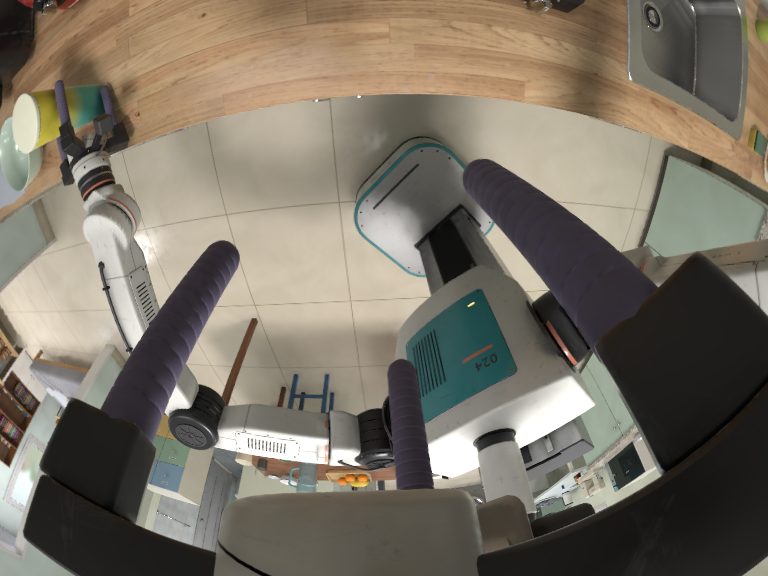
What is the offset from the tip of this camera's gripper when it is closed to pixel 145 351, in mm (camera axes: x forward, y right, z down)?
(-75, -59, 24)

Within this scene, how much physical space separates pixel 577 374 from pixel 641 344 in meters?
0.46

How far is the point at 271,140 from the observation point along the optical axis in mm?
1191

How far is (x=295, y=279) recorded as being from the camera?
164.2 centimetres

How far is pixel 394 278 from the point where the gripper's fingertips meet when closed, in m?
1.52

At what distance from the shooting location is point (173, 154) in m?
1.16

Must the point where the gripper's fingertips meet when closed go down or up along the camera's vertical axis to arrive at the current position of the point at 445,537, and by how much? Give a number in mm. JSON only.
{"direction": "down", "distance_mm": 40}

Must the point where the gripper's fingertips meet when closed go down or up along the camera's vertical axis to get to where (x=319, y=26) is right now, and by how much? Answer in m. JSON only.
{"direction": "up", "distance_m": 0.356}

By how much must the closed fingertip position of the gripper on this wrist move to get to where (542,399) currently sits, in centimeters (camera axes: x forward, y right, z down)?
(20.6, 21.9, 15.5)

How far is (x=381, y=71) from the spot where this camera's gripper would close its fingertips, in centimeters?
36.4

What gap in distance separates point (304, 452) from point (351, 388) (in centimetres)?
181.1

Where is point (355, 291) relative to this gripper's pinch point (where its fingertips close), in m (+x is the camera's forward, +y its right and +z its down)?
(1.565, -0.153, 0.026)

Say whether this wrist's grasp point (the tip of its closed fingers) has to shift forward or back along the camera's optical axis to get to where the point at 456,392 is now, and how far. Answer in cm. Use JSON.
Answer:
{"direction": "forward", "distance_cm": 27.4}

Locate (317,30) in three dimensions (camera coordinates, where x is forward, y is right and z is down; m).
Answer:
(0.307, -0.092, -0.358)

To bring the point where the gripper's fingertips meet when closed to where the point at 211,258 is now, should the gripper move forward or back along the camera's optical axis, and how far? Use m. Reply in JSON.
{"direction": "back", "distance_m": 0.034}

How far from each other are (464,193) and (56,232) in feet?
9.13

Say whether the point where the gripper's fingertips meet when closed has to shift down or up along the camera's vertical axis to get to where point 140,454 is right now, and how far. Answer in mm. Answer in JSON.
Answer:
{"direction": "down", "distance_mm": 47}

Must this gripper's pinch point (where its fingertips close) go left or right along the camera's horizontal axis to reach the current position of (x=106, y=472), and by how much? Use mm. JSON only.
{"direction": "left", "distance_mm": 52}

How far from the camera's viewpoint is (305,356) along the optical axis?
202.1cm

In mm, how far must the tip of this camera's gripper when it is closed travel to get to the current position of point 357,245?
1415
